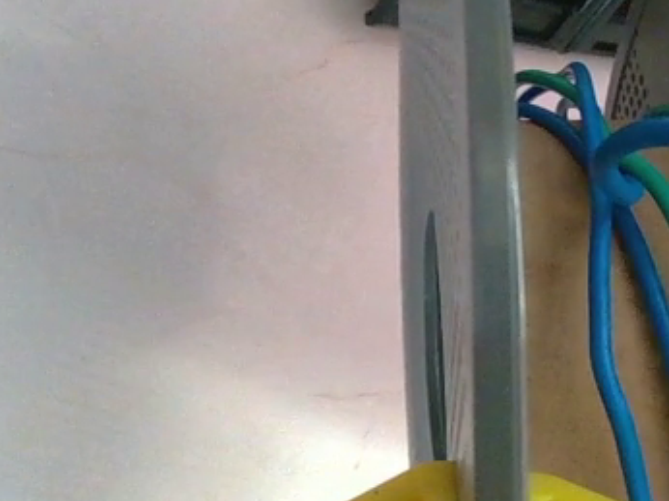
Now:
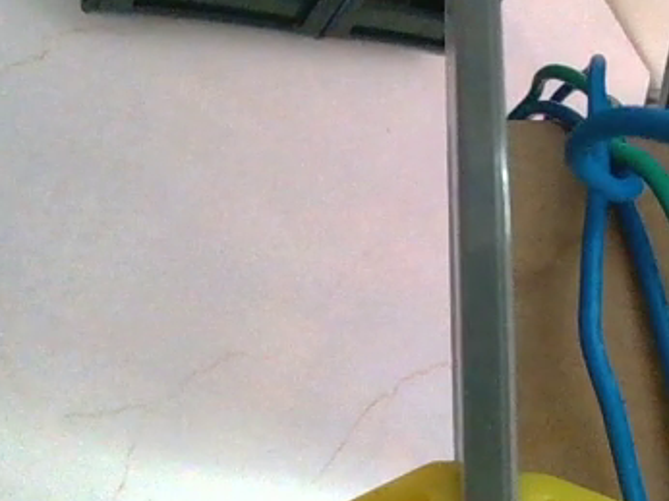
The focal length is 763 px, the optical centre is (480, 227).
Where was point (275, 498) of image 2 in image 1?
hidden
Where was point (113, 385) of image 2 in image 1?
[355, 374]
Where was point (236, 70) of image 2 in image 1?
hidden
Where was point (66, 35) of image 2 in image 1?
[346, 46]
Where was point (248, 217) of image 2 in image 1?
hidden
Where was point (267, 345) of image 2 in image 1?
hidden
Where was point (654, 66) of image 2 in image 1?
out of view
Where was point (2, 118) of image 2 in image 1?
[287, 120]
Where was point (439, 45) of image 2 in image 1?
out of view
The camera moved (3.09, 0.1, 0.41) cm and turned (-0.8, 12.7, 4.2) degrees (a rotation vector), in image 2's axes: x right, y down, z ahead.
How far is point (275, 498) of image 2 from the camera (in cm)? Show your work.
Same point in image 1: hidden, so can't triangulate
Depth ~ 41.3 cm
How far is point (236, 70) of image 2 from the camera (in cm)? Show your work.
Same point in image 1: hidden, so can't triangulate
Depth ~ 38.5 cm
